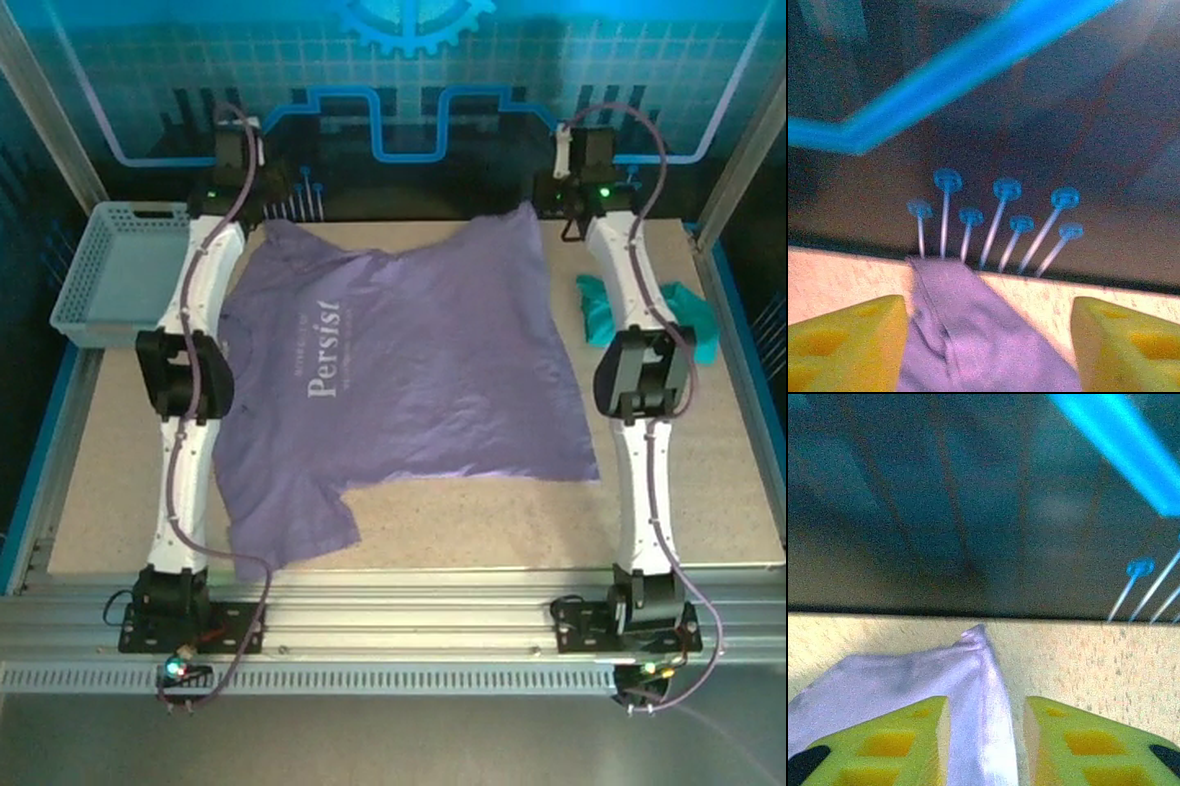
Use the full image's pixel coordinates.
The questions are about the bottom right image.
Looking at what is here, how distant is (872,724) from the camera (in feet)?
0.24

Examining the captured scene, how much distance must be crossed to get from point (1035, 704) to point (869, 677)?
232 millimetres

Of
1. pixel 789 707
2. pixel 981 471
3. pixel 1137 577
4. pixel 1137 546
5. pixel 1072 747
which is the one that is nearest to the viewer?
pixel 1072 747

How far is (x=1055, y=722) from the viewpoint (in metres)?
0.07

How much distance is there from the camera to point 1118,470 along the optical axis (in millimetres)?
148

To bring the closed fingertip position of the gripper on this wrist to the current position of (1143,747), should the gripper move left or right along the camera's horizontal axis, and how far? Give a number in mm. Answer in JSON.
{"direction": "right", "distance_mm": 30}

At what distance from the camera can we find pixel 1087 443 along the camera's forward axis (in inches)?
5.38

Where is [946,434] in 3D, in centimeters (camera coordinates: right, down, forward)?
(-1.6, -6.7, 13.9)

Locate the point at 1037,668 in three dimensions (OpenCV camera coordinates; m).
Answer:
(0.046, 0.068, 0.274)

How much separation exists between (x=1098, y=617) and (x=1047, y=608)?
48 mm

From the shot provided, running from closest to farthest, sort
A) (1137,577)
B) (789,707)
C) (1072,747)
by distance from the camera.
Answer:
1. (1072,747)
2. (1137,577)
3. (789,707)

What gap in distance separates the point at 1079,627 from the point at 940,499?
7.03 inches

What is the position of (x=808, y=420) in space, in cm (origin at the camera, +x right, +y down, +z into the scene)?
(-7.6, -7.3, 13.7)

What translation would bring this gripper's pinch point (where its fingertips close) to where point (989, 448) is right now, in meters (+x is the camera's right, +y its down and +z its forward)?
(0.002, -0.099, 0.051)

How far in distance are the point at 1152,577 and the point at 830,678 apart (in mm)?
276

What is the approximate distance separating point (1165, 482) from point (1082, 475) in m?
0.04

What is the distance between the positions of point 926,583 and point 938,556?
0.136ft

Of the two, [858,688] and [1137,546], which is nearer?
[1137,546]

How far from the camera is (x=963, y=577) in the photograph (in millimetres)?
244

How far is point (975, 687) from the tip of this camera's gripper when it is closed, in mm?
182

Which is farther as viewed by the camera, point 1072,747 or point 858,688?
point 858,688

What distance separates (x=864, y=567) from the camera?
24.0cm

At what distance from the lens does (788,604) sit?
1.025 feet

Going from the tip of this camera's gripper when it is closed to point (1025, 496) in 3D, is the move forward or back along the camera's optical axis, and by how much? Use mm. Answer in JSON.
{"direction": "forward", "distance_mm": 74}

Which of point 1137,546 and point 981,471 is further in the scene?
point 1137,546

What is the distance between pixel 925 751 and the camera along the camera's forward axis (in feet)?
0.21

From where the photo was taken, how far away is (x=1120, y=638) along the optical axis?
0.918 ft
